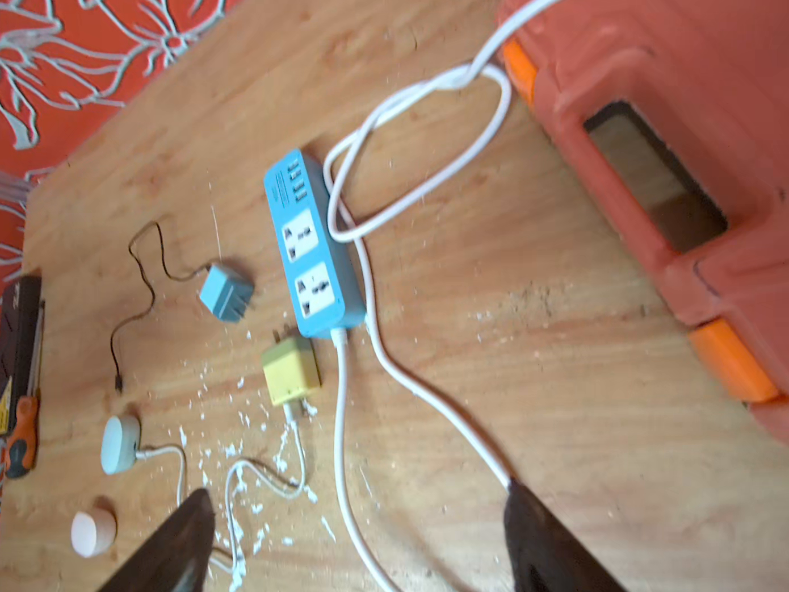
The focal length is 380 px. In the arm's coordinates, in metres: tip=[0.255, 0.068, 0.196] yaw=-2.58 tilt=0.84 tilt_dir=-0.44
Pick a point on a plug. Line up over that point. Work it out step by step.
Plug: at (291, 372)
Going straight down, the gripper lands at: (510, 430)
Offset right in the picture ≈ -0.173 m
Offset up in the picture ≈ 0.035 m
Picture right, in the arm's axes = (cos(yaw), sin(yaw)) = (cos(-2.58), sin(-2.58)) = (-0.846, -0.533)
Picture up, in the arm's axes = (-sin(yaw), cos(yaw)) = (0.533, -0.846)
Move = offset right · picture right + offset up · picture up = -0.173 · (-0.846, -0.533) + 0.035 · (0.533, -0.846) = (0.165, 0.063) m
New position = tip + move = (0.255, 0.068) + (0.165, 0.063) = (0.420, 0.131) m
Length of the move = √(0.165² + 0.063²) = 0.177 m
Already lined up (within 0.02 m)? 0.177 ≥ 0.02, so no
